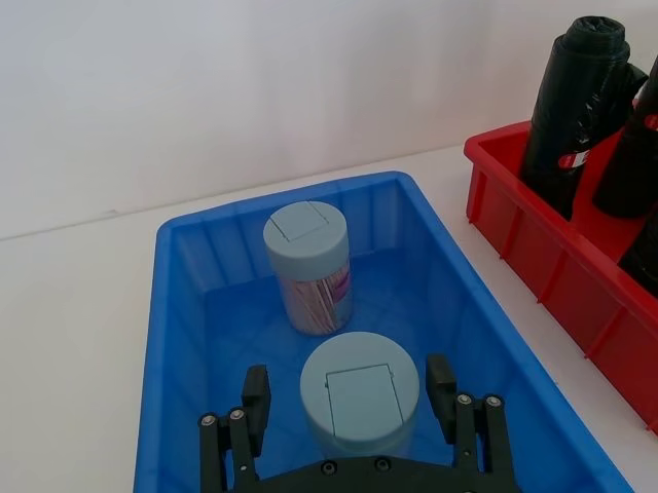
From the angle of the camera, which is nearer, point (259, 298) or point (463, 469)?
point (463, 469)

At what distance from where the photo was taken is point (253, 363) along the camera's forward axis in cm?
26.3

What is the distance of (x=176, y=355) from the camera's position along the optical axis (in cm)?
20.8

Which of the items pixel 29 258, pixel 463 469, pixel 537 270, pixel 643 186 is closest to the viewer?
pixel 463 469

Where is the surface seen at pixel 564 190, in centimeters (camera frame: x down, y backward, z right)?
(-3.3, -26.6, 15.5)

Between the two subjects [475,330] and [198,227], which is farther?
[198,227]

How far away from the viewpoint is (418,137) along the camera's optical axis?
16.85 inches

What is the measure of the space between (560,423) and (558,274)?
0.410 feet

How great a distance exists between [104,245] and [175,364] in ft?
0.694

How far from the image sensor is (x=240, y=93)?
350 millimetres

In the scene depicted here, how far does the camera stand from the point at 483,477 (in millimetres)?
127

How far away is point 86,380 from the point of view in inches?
10.60

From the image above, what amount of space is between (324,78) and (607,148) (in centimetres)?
25.5

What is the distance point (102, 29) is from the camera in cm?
29.2

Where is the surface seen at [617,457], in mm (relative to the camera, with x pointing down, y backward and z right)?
(114, -212, 151)

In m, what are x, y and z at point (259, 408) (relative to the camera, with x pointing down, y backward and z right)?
(0.068, -0.163, -0.029)

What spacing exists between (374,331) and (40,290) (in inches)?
10.76

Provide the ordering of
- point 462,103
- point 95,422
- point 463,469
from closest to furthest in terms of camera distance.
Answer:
point 463,469, point 95,422, point 462,103

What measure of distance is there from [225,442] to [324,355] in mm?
52

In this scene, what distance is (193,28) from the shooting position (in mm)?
308

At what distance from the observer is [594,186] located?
358 millimetres

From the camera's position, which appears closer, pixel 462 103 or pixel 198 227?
pixel 198 227

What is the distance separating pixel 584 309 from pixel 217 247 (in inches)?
9.42
